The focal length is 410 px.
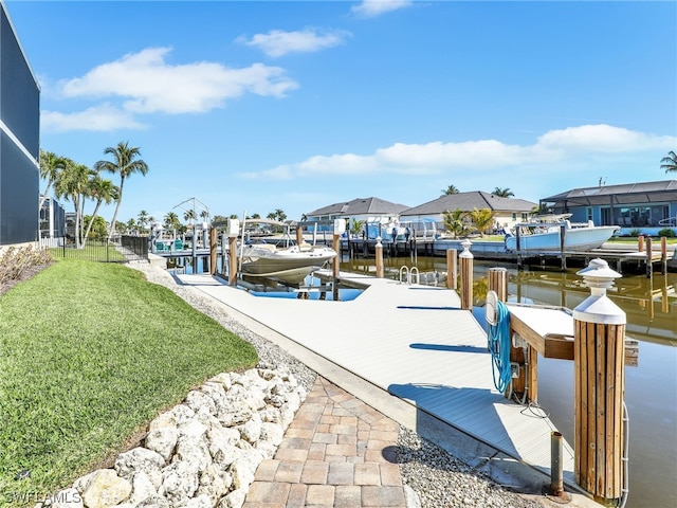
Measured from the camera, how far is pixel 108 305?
284 inches

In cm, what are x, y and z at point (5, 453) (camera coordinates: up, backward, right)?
(-128, -264, -213)

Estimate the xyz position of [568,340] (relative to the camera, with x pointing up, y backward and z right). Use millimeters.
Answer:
(-691, -3301, 1845)

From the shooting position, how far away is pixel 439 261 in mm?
33688

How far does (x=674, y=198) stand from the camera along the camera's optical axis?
112 feet

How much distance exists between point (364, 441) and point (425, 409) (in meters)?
0.99

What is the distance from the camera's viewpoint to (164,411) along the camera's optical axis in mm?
3502

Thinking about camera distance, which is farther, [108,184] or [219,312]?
[108,184]

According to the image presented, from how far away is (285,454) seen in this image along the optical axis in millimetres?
3309

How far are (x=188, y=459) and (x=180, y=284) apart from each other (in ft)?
41.8

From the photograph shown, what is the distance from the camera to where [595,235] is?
2550cm

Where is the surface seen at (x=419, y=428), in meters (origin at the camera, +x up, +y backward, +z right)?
(-1.61, -3.81, 0.75)

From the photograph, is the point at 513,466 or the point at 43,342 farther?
the point at 43,342

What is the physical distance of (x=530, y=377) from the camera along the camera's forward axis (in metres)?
4.37

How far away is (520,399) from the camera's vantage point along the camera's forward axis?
173 inches

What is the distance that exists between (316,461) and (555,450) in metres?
1.74

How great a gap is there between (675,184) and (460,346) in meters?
40.9

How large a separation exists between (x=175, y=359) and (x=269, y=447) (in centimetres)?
202

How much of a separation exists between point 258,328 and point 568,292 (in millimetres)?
15565

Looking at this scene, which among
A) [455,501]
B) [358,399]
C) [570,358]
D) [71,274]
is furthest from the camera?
[71,274]

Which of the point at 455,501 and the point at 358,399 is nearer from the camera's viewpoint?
the point at 455,501

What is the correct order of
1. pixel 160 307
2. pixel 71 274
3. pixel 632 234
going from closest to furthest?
pixel 160 307 → pixel 71 274 → pixel 632 234

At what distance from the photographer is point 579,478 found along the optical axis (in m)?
3.04
